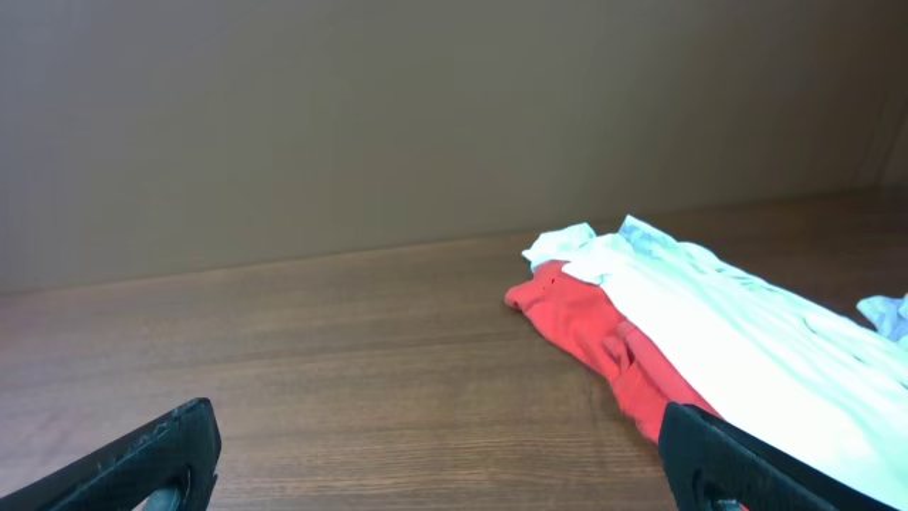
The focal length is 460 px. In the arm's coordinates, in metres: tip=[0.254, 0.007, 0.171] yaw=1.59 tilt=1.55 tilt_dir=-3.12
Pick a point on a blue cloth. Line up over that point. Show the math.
Blue cloth: pixel (884, 310)
Going straight down, the gripper lands: below the picture
Offset right in the picture ≈ 0.318 m
Offset up in the picture ≈ 0.237 m
Picture right, in the arm's axes = (cos(yaw), sin(yaw)) = (cos(1.59), sin(1.59)) = (-0.019, 1.000)
Picture up, in the arm's axes = (-sin(yaw), cos(yaw)) = (-1.000, -0.019)
Move = offset right * picture right + offset up * picture up = 0.318 * (-0.019, 1.000) + 0.237 * (-1.000, -0.019) = (-0.243, 0.313) m
Target = tip + move = (0.254, 0.007) + (-0.243, 0.313) = (0.011, 0.320) m
Length of the move = sqrt((-0.243)^2 + 0.313^2) = 0.396 m
Already lined up (within 0.02 m)? 0.396 >= 0.02, so no
